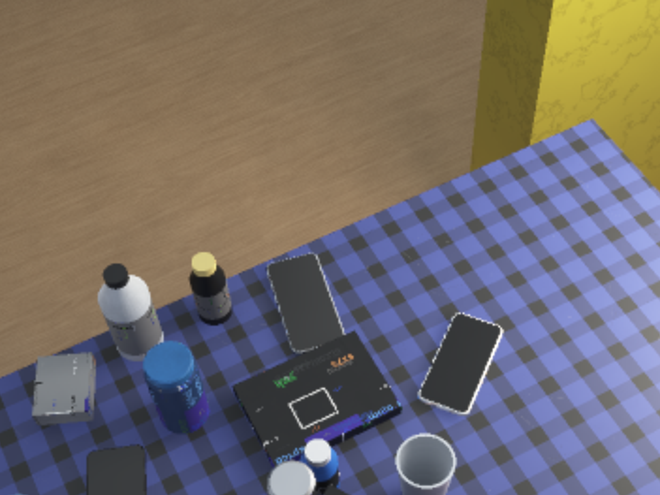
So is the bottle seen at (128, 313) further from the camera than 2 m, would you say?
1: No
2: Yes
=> 1
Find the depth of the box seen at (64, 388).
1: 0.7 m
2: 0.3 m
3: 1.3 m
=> 3
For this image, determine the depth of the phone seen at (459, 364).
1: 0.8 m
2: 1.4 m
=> 2
